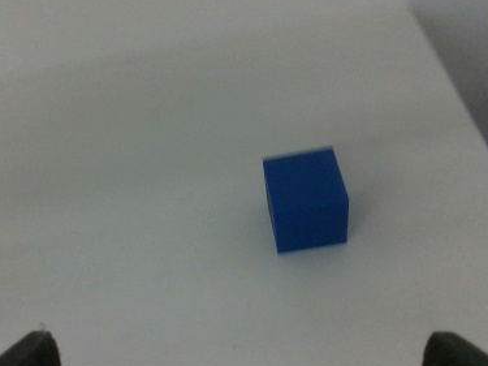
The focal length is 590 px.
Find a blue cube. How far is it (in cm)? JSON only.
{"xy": [303, 180], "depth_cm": 38.5}
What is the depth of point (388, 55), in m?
0.53
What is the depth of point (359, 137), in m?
0.48
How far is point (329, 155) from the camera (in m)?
0.39
